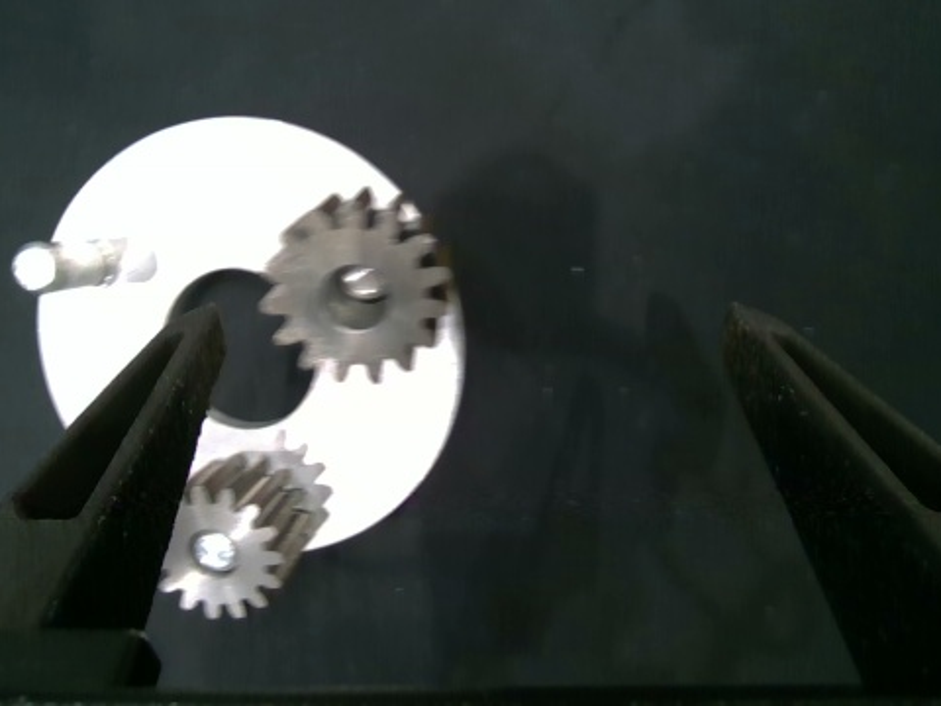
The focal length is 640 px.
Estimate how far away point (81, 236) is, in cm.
19.7
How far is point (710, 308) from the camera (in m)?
0.180
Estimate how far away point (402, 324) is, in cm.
14.6
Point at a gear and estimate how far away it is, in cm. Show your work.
Location: (349, 273)
Endpoints: (274, 257), (439, 315)
Span in pixels = sqrt((439 - 274)^2 + (315 - 257)^2) = 175 px
True span ≈ 4.0 cm
Distance = focal length * true span / span in pixels = 640 * 4.0 / 175 = 14.6 cm
